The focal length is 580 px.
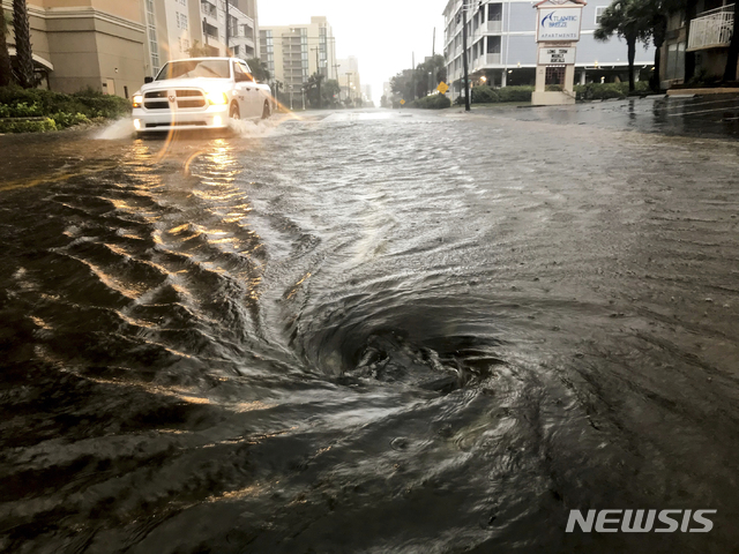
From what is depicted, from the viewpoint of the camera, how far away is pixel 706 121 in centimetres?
1166

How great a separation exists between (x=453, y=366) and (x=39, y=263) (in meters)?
2.56

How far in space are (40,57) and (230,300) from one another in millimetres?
34169

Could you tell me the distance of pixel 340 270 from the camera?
318 centimetres

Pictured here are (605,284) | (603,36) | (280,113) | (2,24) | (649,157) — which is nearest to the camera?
(605,284)

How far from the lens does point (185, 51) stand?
51.4m

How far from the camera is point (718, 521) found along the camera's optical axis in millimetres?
1305

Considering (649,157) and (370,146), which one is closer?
(649,157)

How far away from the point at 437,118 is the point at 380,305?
68.7 ft

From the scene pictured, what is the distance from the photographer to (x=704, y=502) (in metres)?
1.36

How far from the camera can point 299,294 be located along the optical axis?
2.80 metres

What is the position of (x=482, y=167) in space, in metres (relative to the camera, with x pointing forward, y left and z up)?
(7.00, -1.36, 1.32)

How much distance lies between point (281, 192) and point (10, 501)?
14.6 feet

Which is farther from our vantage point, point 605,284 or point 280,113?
point 280,113

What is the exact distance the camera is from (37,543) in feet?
4.11

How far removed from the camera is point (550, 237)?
3.63m

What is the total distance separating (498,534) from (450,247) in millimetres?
2386

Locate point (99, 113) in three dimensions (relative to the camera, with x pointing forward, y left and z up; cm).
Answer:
(2130, 991, 601)

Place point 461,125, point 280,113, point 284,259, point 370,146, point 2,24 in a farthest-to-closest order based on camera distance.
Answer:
point 280,113, point 2,24, point 461,125, point 370,146, point 284,259

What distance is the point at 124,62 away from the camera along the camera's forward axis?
115 ft

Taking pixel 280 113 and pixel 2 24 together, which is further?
pixel 280 113

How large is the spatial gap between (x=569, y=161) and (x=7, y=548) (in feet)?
23.0

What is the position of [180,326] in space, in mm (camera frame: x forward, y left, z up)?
(2396, 781, -203)
